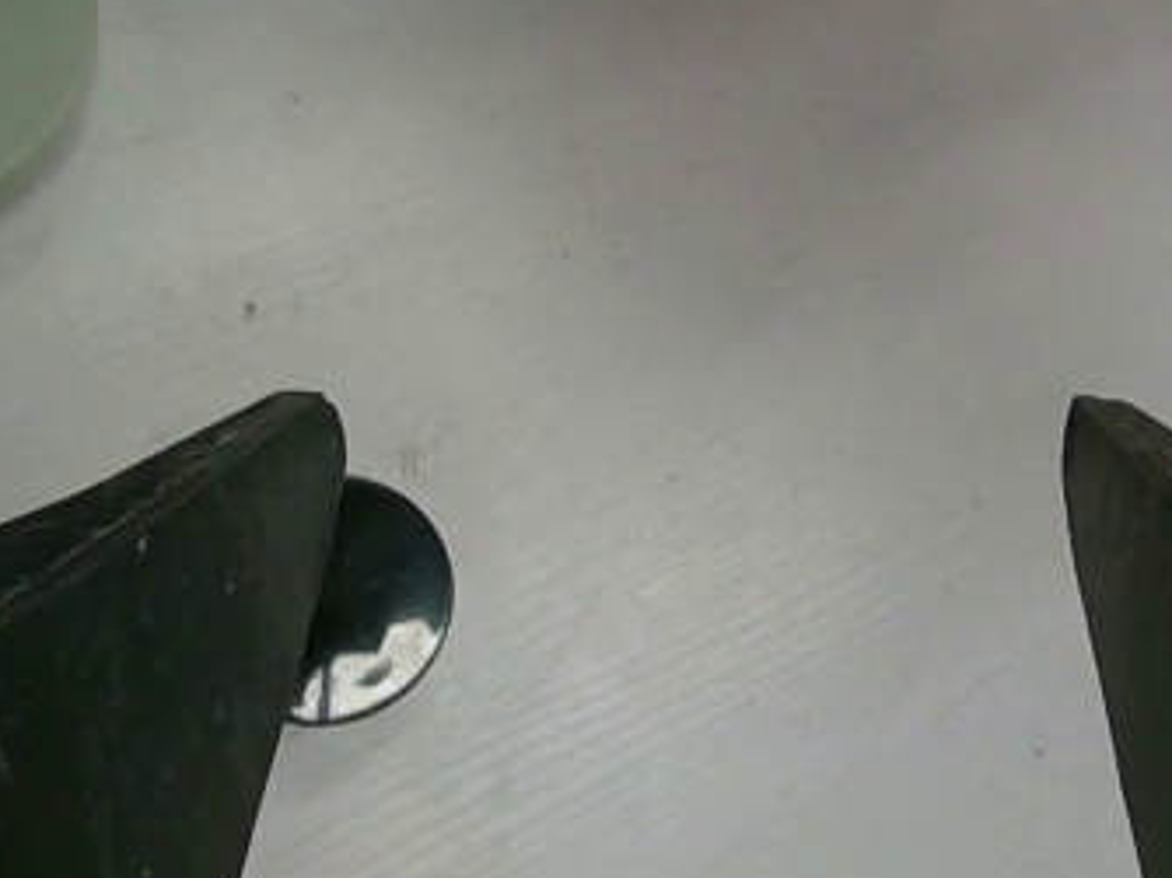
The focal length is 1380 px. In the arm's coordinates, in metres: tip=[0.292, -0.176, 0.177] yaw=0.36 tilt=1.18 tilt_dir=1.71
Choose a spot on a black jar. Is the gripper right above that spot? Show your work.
Black jar: at (369, 603)
Where the gripper would land: (420, 501)
Offset right in the picture ≈ -0.008 m
Offset up in the picture ≈ -0.019 m
Picture right, in the arm's axes = (cos(yaw), sin(yaw)) = (cos(0.36), sin(0.36)) = (0.936, 0.352)
Picture up, in the arm's axes = (-sin(yaw), cos(yaw)) = (-0.352, 0.936)
Move = offset right · picture right + offset up · picture up = -0.008 · (0.936, 0.352) + (-0.019) · (-0.352, 0.936) = (-0.001, -0.021) m
Target = tip + move = (0.292, -0.176) + (-0.001, -0.021) = (0.291, -0.197) m
Distance to move = √((-0.001)² + (-0.021)²) = 0.021 m
Lined up (within 0.02 m)? 0.021 ≥ 0.02, so no
